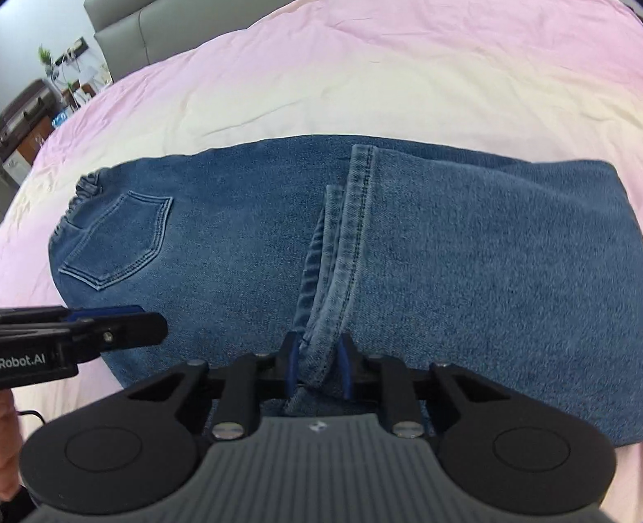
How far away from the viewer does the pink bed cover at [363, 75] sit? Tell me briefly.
13.0 inches or so.

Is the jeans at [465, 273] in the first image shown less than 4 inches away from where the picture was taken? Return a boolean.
false

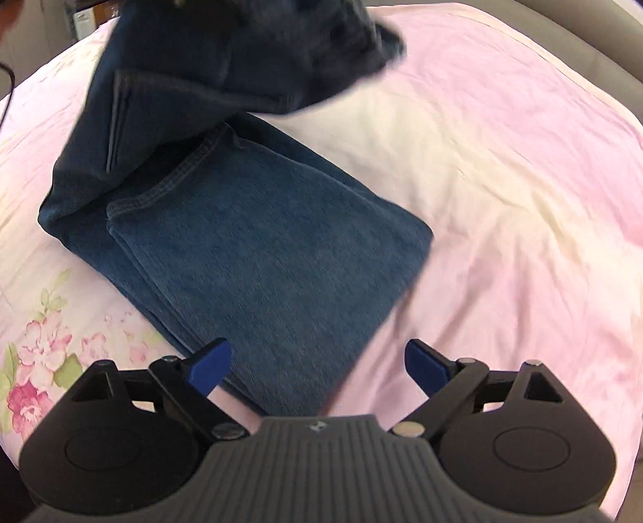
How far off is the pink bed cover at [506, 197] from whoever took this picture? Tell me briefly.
Depth: 12.7 inches.

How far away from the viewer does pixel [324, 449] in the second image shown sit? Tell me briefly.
1.9 inches, roughly.

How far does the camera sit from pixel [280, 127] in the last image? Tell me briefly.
Close to 13.5 inches.

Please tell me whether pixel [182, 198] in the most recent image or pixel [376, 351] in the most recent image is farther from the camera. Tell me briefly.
Looks like pixel [182, 198] in the most recent image.

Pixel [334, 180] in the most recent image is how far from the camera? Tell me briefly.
That's 11.7 inches.

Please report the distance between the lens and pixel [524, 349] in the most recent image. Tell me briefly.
Around 8.5 inches.

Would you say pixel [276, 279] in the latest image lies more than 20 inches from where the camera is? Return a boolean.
false

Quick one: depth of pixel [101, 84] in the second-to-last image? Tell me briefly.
I'd estimate 42.2 inches.

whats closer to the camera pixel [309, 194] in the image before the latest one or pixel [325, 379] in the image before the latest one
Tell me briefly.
Pixel [325, 379] in the image before the latest one, it seems.

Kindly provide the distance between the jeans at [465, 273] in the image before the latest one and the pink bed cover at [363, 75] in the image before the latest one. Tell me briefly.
Looks like 11.9 inches.

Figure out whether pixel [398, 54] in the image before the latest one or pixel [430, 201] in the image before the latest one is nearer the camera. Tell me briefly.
Pixel [430, 201] in the image before the latest one, I think.

